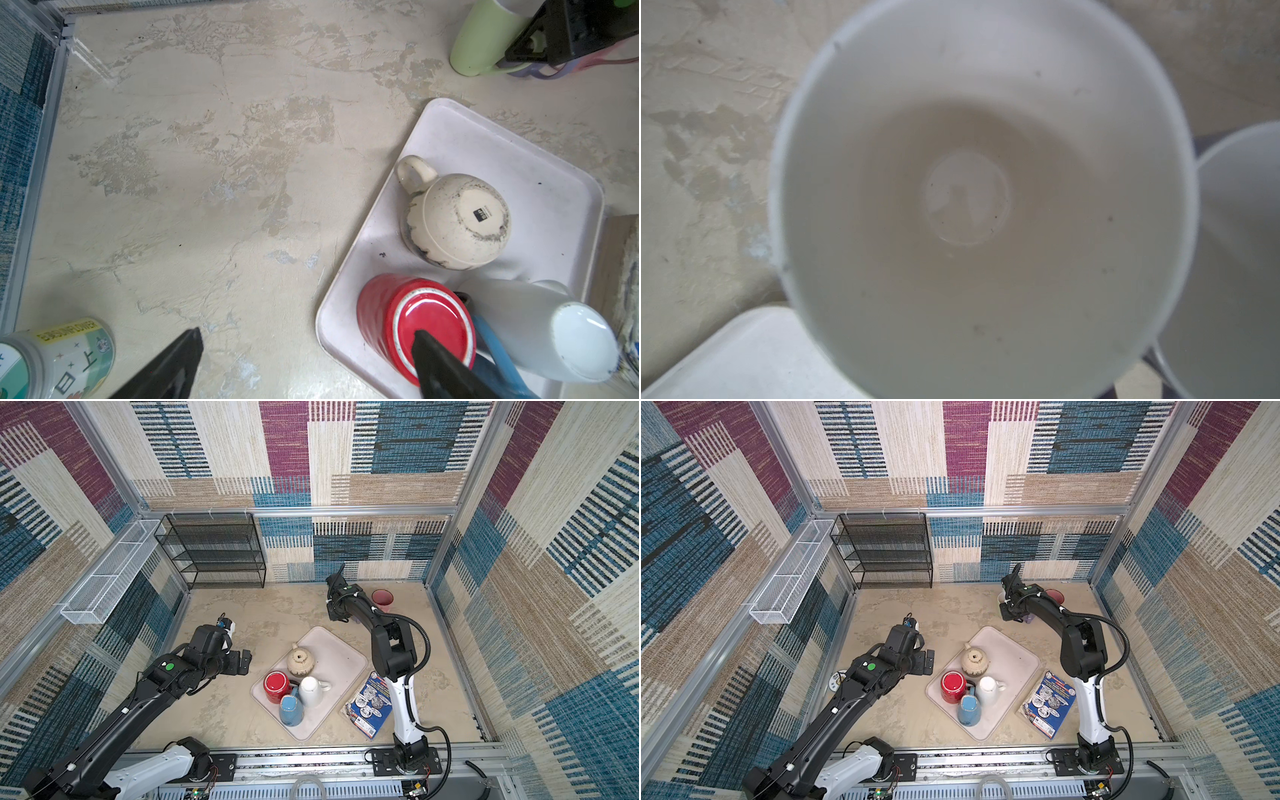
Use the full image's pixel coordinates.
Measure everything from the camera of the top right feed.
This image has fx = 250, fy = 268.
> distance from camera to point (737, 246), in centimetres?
Point (737, 246) sits about 14.9 centimetres away.
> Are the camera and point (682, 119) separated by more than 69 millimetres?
Yes.
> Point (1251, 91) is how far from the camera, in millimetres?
Looks like 159 millimetres.
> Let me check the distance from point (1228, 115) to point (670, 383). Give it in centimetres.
approx 36.5 centimetres
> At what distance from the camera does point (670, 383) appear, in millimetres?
It's about 145 millimetres away.
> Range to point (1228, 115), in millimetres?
The camera is 159 millimetres from point (1228, 115).
